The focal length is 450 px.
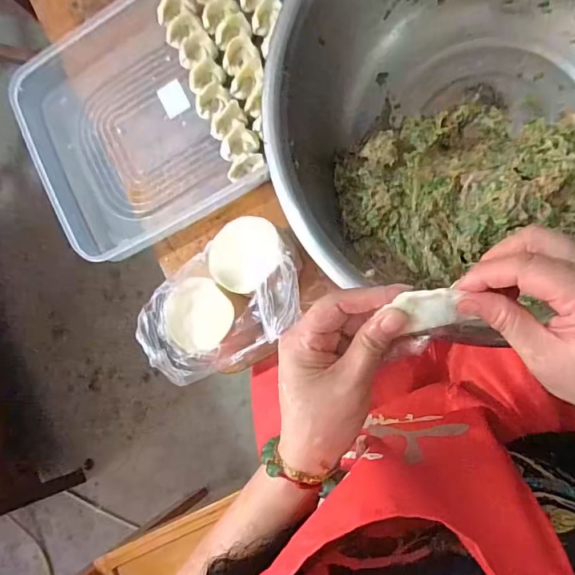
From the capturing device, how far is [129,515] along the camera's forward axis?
44.95 inches

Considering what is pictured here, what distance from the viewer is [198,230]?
1.838 feet

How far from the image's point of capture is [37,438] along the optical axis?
116.6 cm

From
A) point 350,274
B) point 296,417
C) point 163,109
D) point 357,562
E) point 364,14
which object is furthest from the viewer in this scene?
point 163,109

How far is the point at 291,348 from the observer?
0.275 m

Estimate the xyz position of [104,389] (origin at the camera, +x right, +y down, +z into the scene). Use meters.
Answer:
(-0.454, 0.269, 1.192)

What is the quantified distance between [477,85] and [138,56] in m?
0.393

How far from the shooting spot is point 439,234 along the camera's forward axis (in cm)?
40.3

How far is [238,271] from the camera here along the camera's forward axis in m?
0.465

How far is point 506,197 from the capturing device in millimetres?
385

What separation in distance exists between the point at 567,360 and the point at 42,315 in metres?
1.238

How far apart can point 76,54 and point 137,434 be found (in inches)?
34.29

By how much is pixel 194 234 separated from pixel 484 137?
34.1 cm

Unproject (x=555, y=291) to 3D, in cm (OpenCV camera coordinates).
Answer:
(13.8, 0.2, 21.3)

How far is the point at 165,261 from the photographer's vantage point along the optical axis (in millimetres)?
566

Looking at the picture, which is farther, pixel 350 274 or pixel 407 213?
pixel 407 213

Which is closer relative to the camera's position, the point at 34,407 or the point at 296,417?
the point at 296,417

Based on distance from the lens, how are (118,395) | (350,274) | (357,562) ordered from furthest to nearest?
(118,395) > (350,274) > (357,562)

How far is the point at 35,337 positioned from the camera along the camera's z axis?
120.6cm

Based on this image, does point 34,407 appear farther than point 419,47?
Yes

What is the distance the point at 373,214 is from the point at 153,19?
374mm

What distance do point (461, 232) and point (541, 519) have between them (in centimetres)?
25.4

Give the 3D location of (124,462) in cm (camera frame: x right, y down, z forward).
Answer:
(-40.7, 45.4, 117.0)
